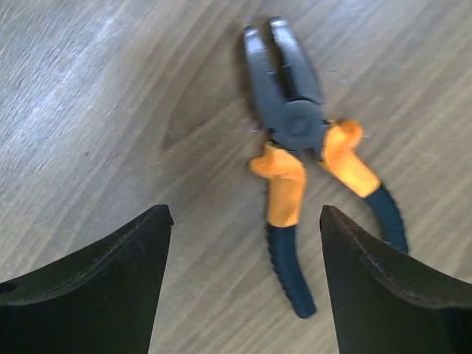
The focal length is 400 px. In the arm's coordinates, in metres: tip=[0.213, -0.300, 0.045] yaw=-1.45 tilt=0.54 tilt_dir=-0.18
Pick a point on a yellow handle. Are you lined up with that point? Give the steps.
Yellow handle: pixel (277, 164)
Going straight down, the gripper lands at: (235, 186)
Error right in the picture ≈ 0.015 m
Error up in the picture ≈ 0.013 m
Picture right, in the arm's axes = (cos(yaw), sin(yaw)) = (cos(-1.45), sin(-1.45)) = (0.121, -0.993)
Picture up, in the arm's axes = (-sin(yaw), cos(yaw)) = (0.993, 0.121)
Move = error right × picture right + error up × picture up = 0.015 × (0.121, -0.993) + 0.013 × (0.993, 0.121) = (0.015, -0.013) m
Target = tip + move = (0.213, -0.300) + (0.015, -0.013) = (0.228, -0.313) m
Length of the move = √(0.015² + (-0.013)²) = 0.01985 m
Lined up (within 0.02 m)? 0.01985 < 0.02, so yes
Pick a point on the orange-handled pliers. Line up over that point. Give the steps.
Orange-handled pliers: pixel (289, 99)
Going straight down, the gripper lands at: (235, 186)
Error right in the picture ≈ 0.020 m
Error up in the picture ≈ 0.040 m
Picture right, in the arm's axes = (cos(yaw), sin(yaw)) = (cos(-1.45), sin(-1.45)) = (0.121, -0.993)
Picture up, in the arm's axes = (-sin(yaw), cos(yaw)) = (0.993, 0.121)
Move = error right × picture right + error up × picture up = 0.020 × (0.121, -0.993) + 0.040 × (0.993, 0.121) = (0.042, -0.015) m
Target = tip + move = (0.213, -0.300) + (0.042, -0.015) = (0.255, -0.315) m
Length of the move = √(0.042² + (-0.015)²) = 0.045 m
Already lined up (within 0.02 m)? 0.045 ≥ 0.02, so no
